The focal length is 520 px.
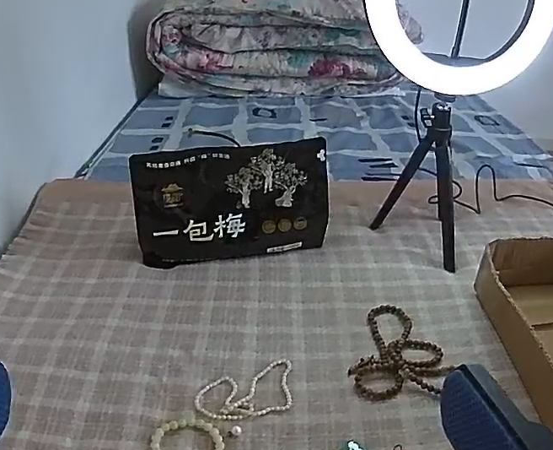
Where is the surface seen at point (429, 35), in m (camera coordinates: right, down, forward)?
(0.591, -0.708, 1.818)

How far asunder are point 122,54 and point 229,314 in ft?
3.034

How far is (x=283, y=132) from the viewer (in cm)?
111.4

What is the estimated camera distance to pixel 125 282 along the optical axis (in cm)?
59.5

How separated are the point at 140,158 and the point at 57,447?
1.079 feet

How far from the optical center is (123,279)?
599 mm

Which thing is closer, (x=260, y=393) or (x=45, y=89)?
(x=260, y=393)

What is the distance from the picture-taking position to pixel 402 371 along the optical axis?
0.472 meters

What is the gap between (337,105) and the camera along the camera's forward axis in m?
1.337

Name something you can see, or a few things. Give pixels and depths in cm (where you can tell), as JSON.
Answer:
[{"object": "brown bead mala", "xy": [391, 362], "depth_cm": 47.4}, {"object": "checked blanket", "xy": [85, 342], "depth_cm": 49.5}, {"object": "black snack bag", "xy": [229, 214], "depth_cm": 62.7}, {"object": "pearl necklace", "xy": [249, 398]}, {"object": "pale bead bracelet", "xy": [185, 445]}]

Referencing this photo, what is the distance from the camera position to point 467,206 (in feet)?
2.569

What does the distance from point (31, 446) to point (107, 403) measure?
0.264 feet

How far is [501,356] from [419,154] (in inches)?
11.31

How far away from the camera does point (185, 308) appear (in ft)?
1.827

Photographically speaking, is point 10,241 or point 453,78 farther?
point 10,241

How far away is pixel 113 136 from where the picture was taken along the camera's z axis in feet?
3.755

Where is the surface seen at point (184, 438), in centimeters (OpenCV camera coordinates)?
(-7.4, 17.9, 40.4)

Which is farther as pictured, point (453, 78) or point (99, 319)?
point (453, 78)
